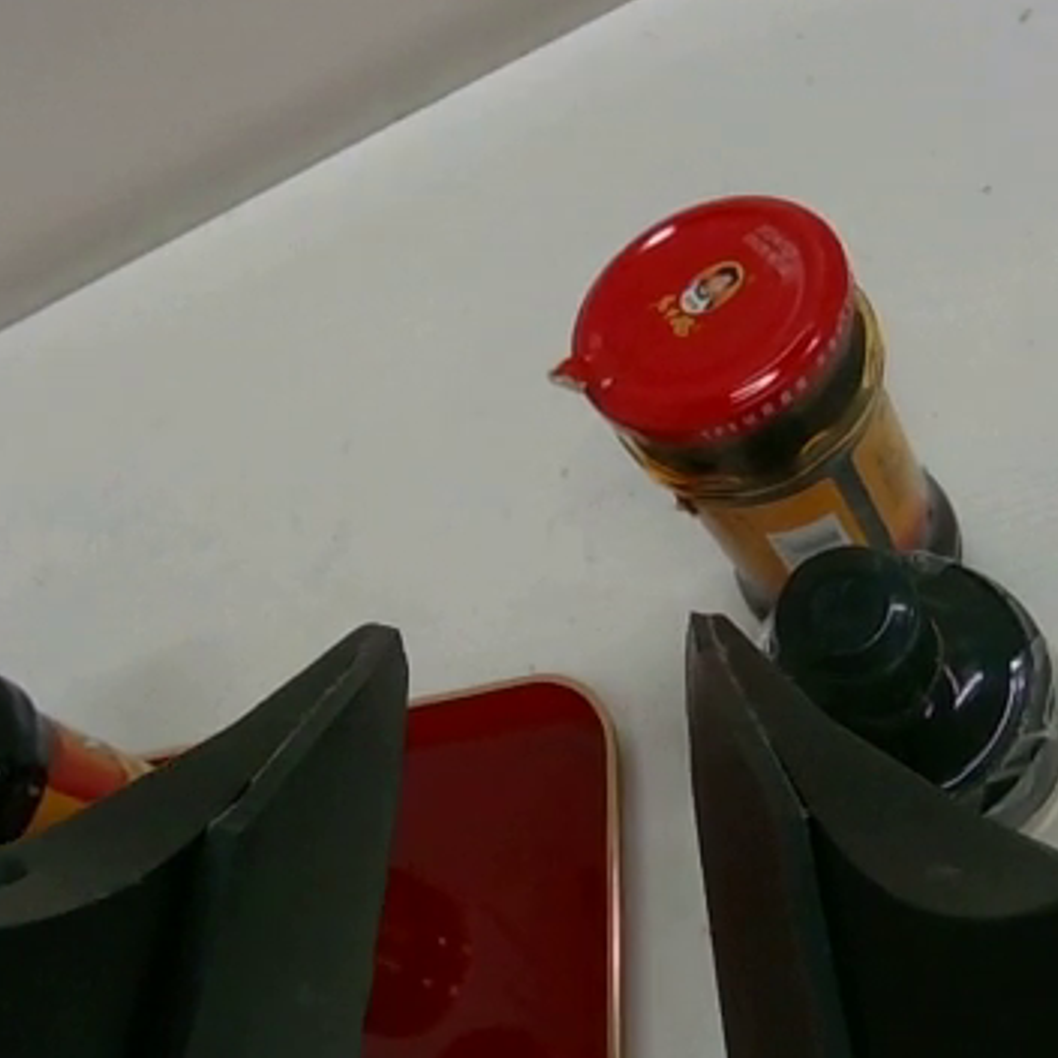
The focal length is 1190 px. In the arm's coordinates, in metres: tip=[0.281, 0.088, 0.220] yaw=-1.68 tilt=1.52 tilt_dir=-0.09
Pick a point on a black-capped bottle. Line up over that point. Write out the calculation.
Black-capped bottle: at (909, 647)
Spot straight below the gripper: (934, 1002)
Error right in the image ≈ 0.034 m, after correcting for the viewing angle (in raw pixels, the point is left of the landing spot)
Error up in the image ≈ 0.023 m
Image right, in the arm's axes = (cos(yaw), sin(yaw)) = (cos(-1.68), sin(-1.68)) = (-0.109, -0.994)
Image up, in the arm's axes = (-sin(yaw), cos(yaw)) = (0.994, -0.109)
Move = error right * image right + error up * image up = 0.034 * (-0.109, -0.994) + 0.023 * (0.994, -0.109) = (0.019, -0.036) m
Target = tip + move = (0.281, 0.088) + (0.019, -0.036) = (0.300, 0.052) m
Distance to move = sqrt(0.019^2 + (-0.036)^2) = 0.041 m
Already lined up (within 0.02 m)? 0.041 >= 0.02, so no
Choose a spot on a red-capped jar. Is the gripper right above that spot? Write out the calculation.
Red-capped jar: at (728, 347)
Spot straight below the gripper: (934, 1002)
Error right in the image ≈ 0.009 m, after correcting for the viewing angle (in raw pixels, the point is left of the landing spot)
Error up in the image ≈ 0.103 m
Image right, in the arm's axes = (cos(yaw), sin(yaw)) = (cos(-1.68), sin(-1.68)) = (-0.109, -0.994)
Image up, in the arm's axes = (-sin(yaw), cos(yaw)) = (0.994, -0.109)
Move = error right * image right + error up * image up = 0.009 * (-0.109, -0.994) + 0.103 * (0.994, -0.109) = (0.101, -0.020) m
Target = tip + move = (0.281, 0.088) + (0.101, -0.020) = (0.382, 0.068) m
Distance to move = sqrt(0.101^2 + (-0.020)^2) = 0.103 m
Lined up (within 0.02 m)? 0.103 >= 0.02, so no
